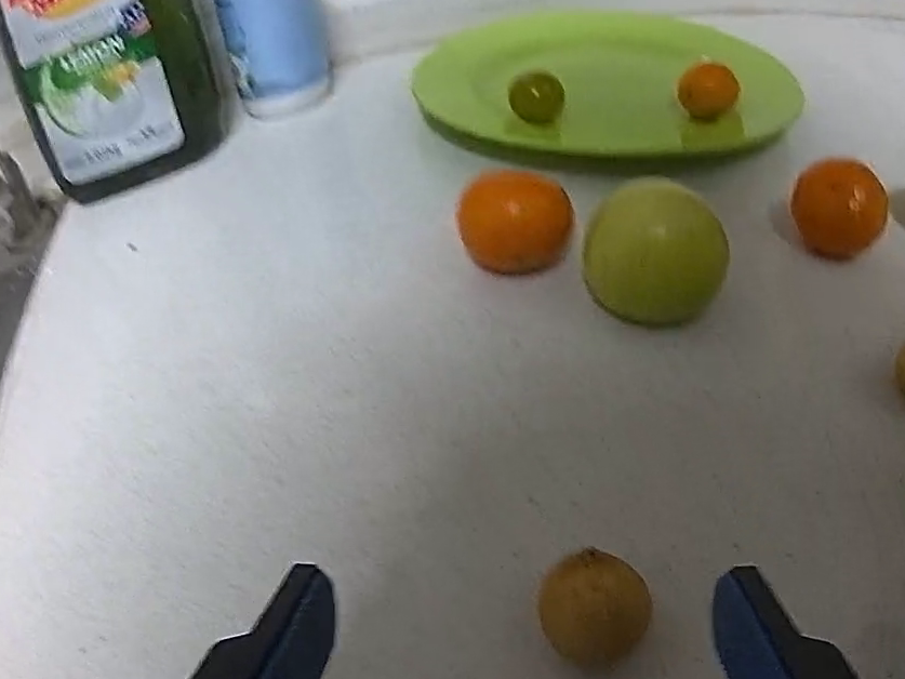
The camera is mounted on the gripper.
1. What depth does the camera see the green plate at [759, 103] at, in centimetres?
~32.0 cm
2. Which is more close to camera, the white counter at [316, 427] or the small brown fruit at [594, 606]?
the small brown fruit
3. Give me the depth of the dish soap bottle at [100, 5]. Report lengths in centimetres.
~23.9 cm
